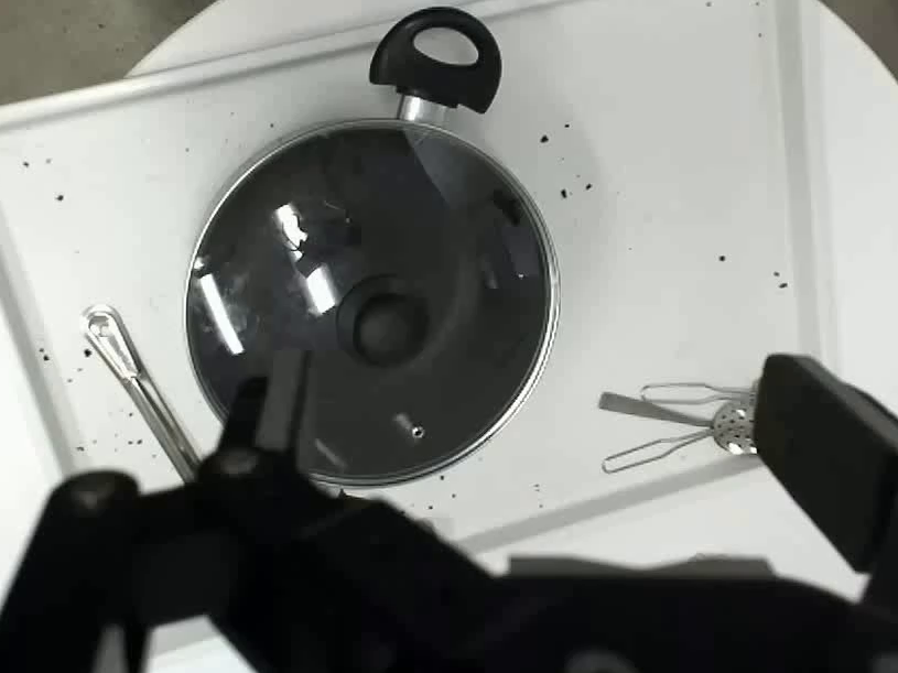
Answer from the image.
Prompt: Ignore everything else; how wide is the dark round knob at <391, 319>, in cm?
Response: 4.8

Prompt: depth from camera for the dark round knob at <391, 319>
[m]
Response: 0.522

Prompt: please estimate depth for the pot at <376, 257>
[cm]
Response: 55.3

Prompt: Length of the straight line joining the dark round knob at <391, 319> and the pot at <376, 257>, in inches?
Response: 2.1

